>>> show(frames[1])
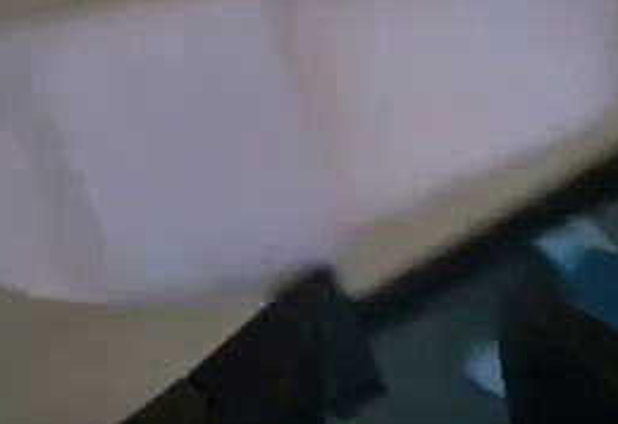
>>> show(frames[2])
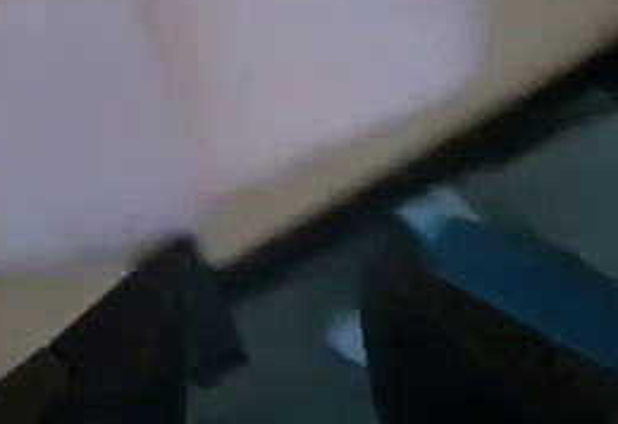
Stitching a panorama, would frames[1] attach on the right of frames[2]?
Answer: no
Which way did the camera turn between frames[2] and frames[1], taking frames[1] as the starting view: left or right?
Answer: right
